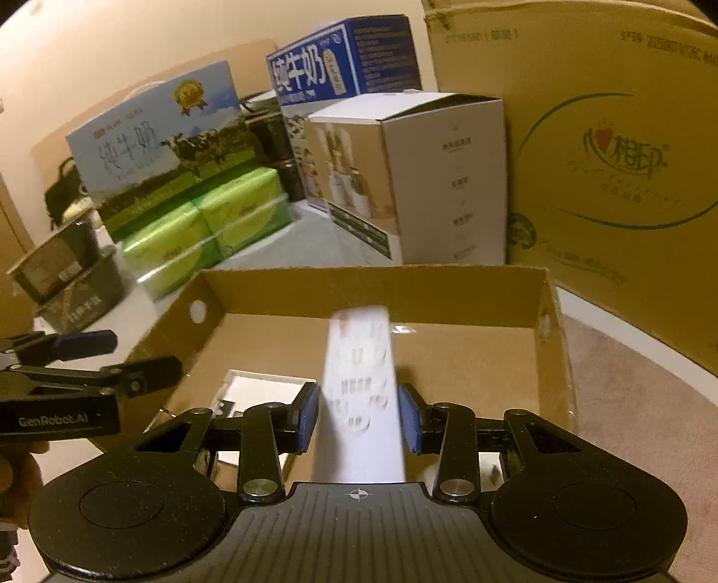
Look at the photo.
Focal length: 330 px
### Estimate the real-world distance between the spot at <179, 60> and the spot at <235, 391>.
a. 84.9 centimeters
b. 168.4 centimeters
b. 168.4 centimeters

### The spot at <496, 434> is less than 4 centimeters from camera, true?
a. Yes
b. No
b. No

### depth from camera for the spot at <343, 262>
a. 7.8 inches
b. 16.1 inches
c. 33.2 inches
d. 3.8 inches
b. 16.1 inches

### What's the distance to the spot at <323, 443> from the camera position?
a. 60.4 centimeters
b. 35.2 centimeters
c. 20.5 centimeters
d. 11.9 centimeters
d. 11.9 centimeters

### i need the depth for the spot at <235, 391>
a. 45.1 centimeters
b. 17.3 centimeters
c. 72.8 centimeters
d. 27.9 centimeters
d. 27.9 centimeters

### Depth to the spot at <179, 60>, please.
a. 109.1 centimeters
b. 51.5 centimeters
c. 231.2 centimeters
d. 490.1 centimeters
a. 109.1 centimeters

